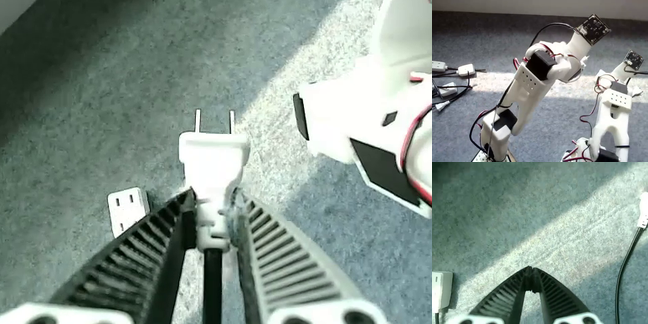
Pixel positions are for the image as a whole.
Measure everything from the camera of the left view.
**Question:** 9.2 inches — is point (284,145) closer than that to the camera? Answer yes or no.
**Answer:** no

**Question:** 2 inches — is the white two-prong plug at pixel (214,156) closer than that to the camera? Answer yes or no.
**Answer:** no

**Question:** 6 inches — is the small white outlet socket at pixel (127,209) closer than that to the camera? Answer yes or no.
**Answer:** no

**Question:** 26 inches — is point (187,95) closer than that to the camera? Answer yes or no.
**Answer:** yes

